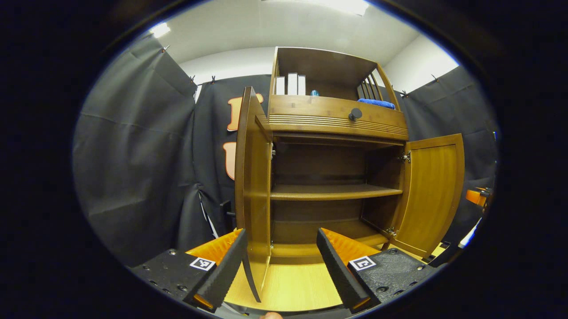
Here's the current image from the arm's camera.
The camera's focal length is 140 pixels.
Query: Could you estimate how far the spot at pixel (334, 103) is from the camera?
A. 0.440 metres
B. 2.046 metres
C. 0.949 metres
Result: A.
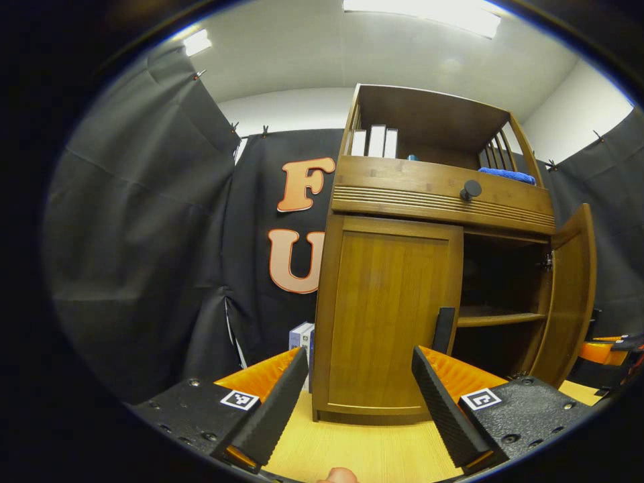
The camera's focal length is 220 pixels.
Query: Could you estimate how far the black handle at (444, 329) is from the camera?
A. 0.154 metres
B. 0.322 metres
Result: B.
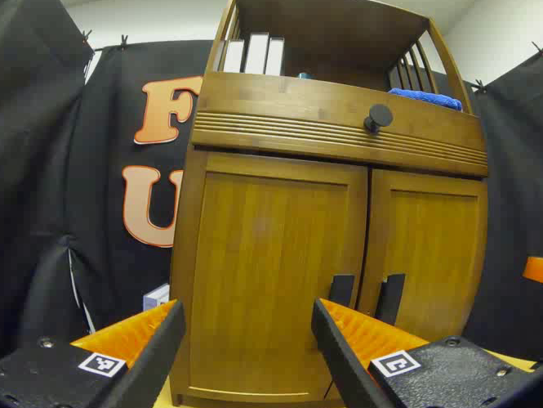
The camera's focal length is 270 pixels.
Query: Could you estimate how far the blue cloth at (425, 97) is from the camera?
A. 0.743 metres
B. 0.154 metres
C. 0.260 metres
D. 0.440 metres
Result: D.
